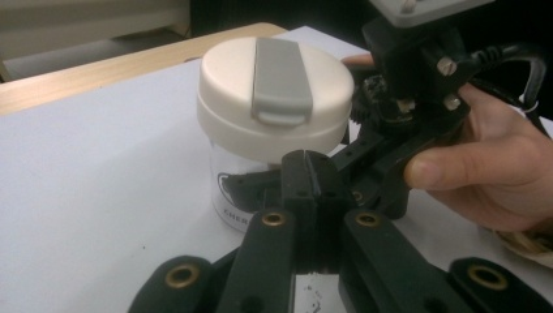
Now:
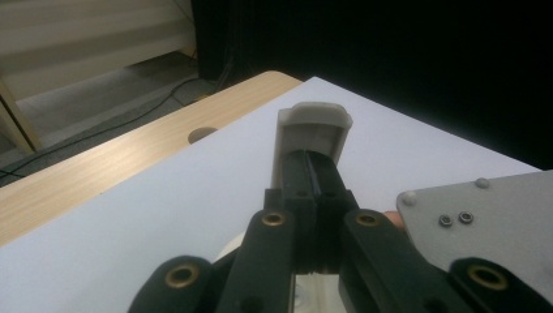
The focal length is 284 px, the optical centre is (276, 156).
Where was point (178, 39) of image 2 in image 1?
[171, 14]
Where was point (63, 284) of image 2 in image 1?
[67, 144]
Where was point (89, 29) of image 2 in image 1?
out of view
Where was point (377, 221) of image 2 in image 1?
on the gripper
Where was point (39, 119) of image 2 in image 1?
hidden
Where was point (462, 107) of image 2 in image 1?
hidden
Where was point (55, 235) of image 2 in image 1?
[58, 112]
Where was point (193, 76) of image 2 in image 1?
hidden
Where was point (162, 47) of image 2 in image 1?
[155, 20]
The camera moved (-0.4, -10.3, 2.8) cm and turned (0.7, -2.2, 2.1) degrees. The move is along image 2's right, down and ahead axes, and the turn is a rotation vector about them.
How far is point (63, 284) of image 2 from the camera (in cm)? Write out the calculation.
Same point in image 1: (67, 144)
Lens distortion: small
With the camera's turn undone = (67, 144) rotated by (-0.7, 2.2, -2.1) degrees = (83, 155)
Parallax in y = 155 - 284 = -129 px
Pixels from centre = 155 - 156 = -1 px
Depth = (focal length · move down - pixels from centre · move ahead) / parallax = (284 · (-10.3) - (-1) · 2.8) / (-129) = (-2925.2 - (-2.8)) / (-129) = -2922.4 / (-129) = 22.7 cm
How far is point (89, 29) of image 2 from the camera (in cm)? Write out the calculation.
Same point in image 1: out of view, so can't triangulate
Depth by eye ≈ 117.5 cm
